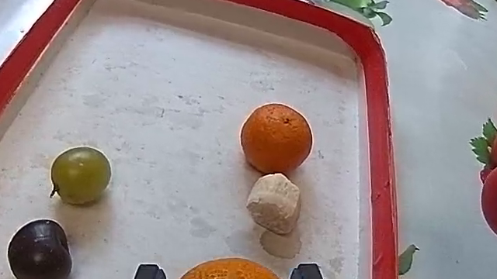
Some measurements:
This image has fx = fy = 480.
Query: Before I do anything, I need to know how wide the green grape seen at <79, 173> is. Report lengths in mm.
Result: 27 mm
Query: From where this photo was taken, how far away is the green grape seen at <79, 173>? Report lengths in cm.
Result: 20.6 cm
